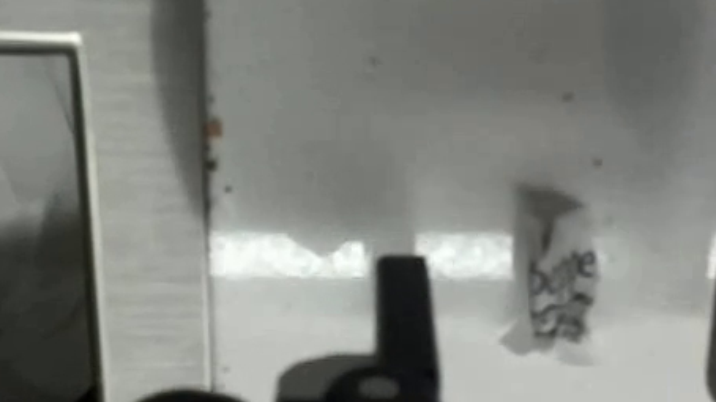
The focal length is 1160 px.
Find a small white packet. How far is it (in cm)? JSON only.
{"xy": [562, 282], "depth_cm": 18.1}
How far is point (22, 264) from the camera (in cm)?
38.6
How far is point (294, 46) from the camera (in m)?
0.17
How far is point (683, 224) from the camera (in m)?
0.18
